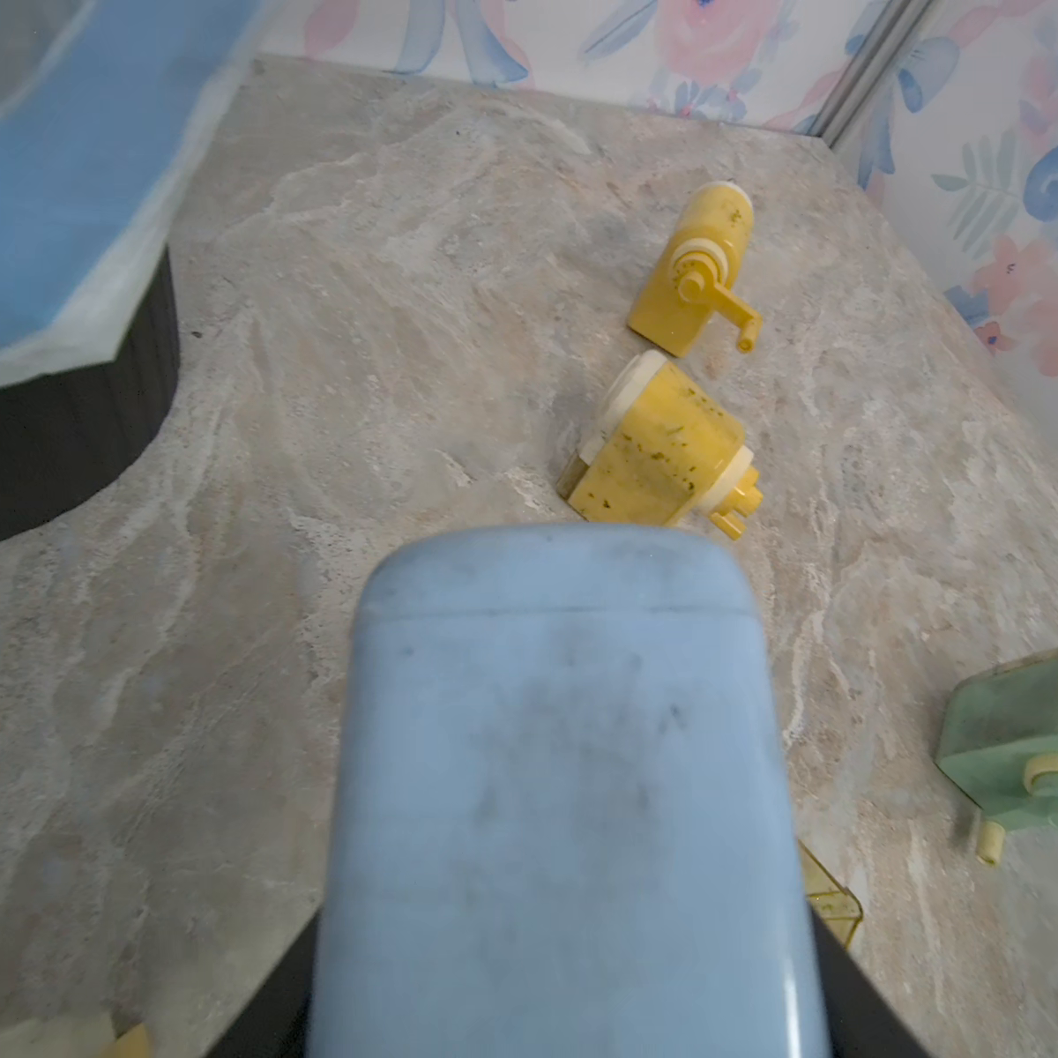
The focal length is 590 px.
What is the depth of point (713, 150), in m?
0.592
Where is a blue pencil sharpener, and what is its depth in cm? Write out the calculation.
Location: (557, 778)
Edge pixels: (337, 789), (788, 789)
Span in the image = 788 - 337 = 451 px
True span ≈ 5.1 cm
Distance = focal length · true span / span in the image = 590 · 5.1 / 451 = 6.7 cm
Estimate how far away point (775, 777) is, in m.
0.069
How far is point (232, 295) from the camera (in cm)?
31.0
